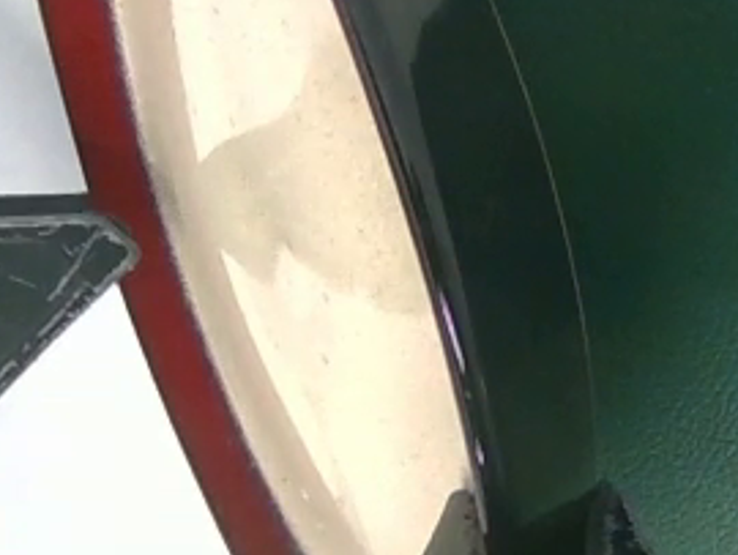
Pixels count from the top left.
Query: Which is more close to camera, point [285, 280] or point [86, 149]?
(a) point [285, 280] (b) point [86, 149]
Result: (a)
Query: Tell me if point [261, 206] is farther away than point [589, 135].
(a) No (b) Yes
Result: (b)
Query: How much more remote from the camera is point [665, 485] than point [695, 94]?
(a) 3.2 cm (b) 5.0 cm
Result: (a)
